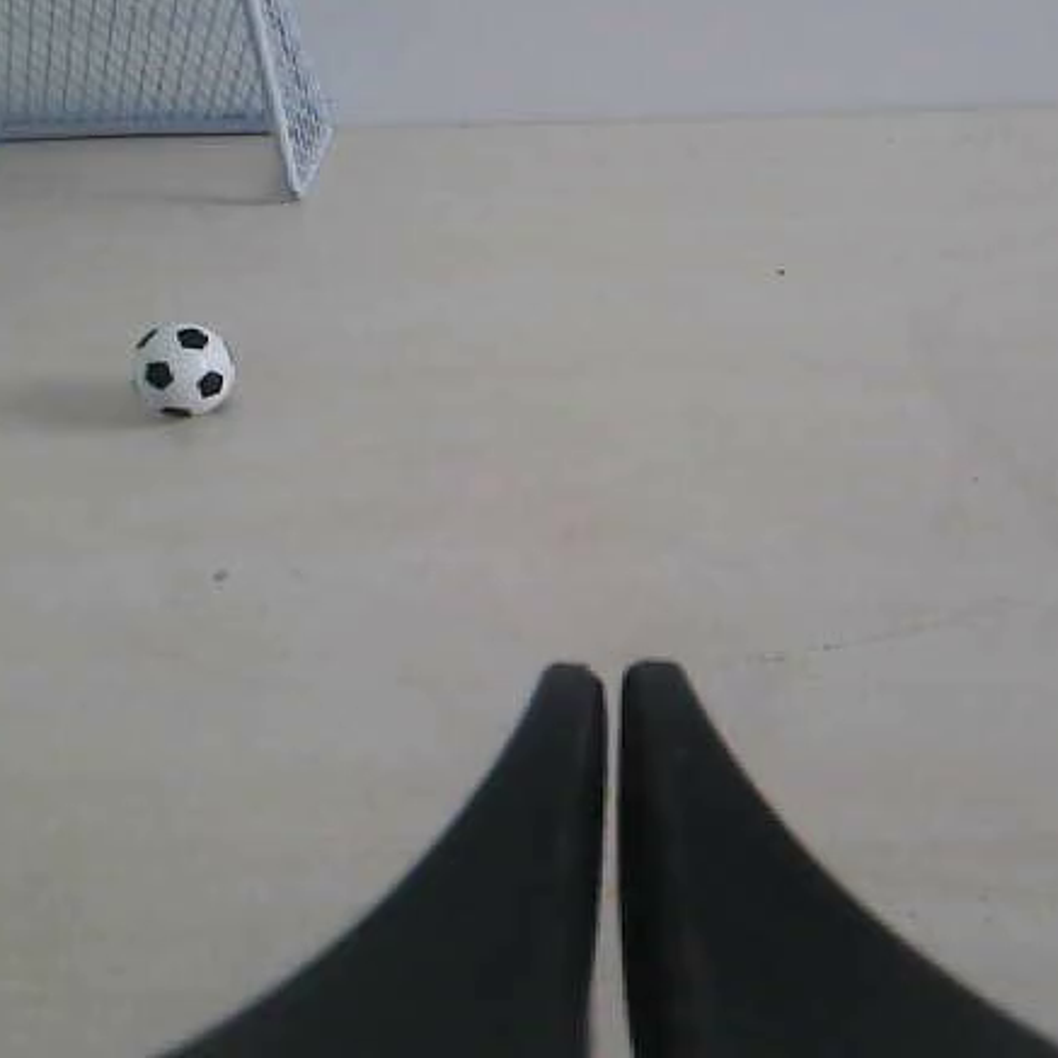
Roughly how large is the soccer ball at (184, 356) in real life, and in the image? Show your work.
True size ≈ 3.4 cm
Opposite edges: (184, 323), (184, 417)
Apparent size = 417 − 323 = 94 px
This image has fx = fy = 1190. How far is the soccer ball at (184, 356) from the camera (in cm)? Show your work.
Depth = focal length × true size ÷ apparent size = 1190 × 3.4 ÷ 94 = 43.0 cm
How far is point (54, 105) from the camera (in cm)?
65.3
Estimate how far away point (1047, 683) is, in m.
0.336
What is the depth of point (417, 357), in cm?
47.9
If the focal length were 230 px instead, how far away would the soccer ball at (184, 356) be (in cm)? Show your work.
Depth = focal length × true size ÷ apparent size = 230 × 3.4 ÷ 94 = 8.3 cm
